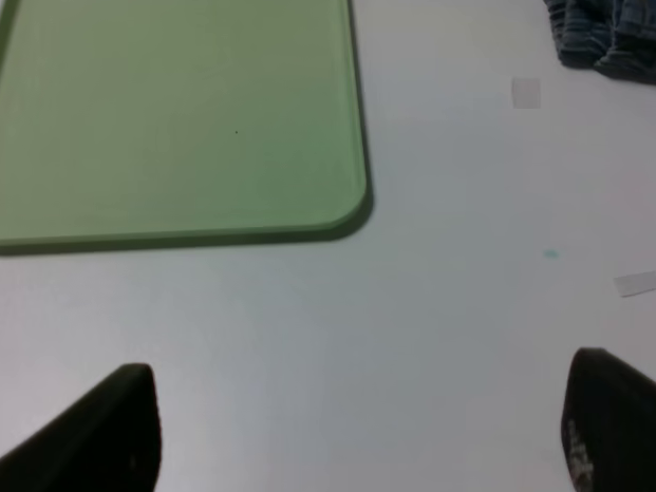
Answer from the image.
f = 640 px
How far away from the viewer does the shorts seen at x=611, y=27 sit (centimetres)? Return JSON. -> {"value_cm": 41.2}
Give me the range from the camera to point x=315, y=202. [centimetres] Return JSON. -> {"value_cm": 36.0}
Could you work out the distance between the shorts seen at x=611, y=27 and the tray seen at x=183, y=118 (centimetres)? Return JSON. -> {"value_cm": 27.6}
